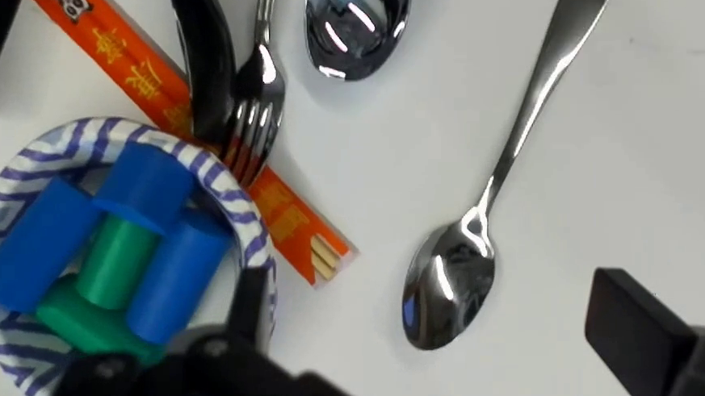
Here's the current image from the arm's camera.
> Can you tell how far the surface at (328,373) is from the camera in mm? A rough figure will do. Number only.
297
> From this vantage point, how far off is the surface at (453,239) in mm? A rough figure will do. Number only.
276
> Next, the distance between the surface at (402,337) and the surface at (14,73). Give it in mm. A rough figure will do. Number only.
243
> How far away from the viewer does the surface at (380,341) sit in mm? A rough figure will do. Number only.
292
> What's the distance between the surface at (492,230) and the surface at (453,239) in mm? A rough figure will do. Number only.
20
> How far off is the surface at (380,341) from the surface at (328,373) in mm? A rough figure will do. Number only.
32
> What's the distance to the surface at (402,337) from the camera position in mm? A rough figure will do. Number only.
291
